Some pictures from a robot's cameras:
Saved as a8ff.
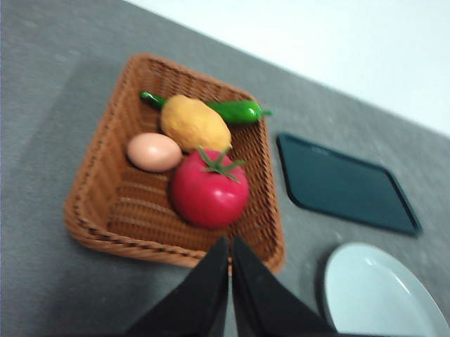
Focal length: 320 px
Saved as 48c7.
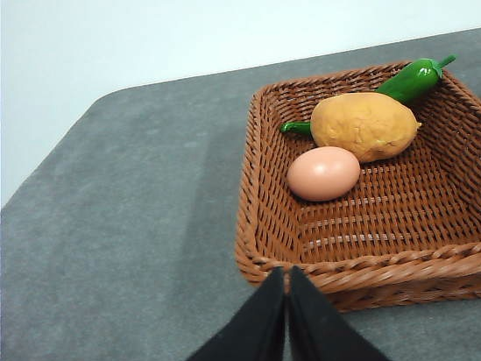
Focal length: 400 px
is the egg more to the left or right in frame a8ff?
left
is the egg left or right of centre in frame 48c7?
right
